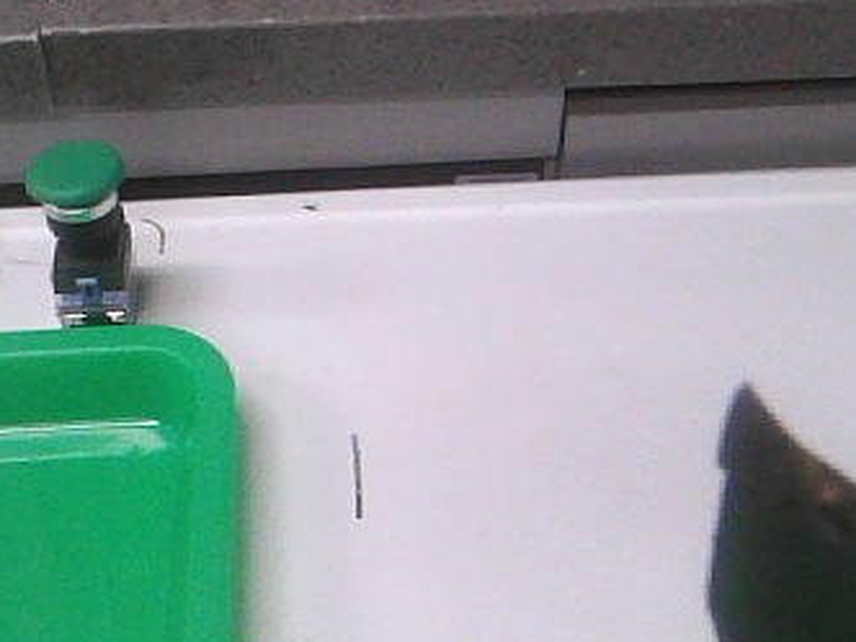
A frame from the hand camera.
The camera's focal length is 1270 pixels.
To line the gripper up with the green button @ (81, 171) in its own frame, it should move 3.5 inches left and 3.7 inches down.
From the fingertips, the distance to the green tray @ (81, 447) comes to 14.7 inches.
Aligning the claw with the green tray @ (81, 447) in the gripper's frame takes 3.4 inches left and 7.3 inches down.
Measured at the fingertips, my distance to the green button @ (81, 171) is 15.1 inches.
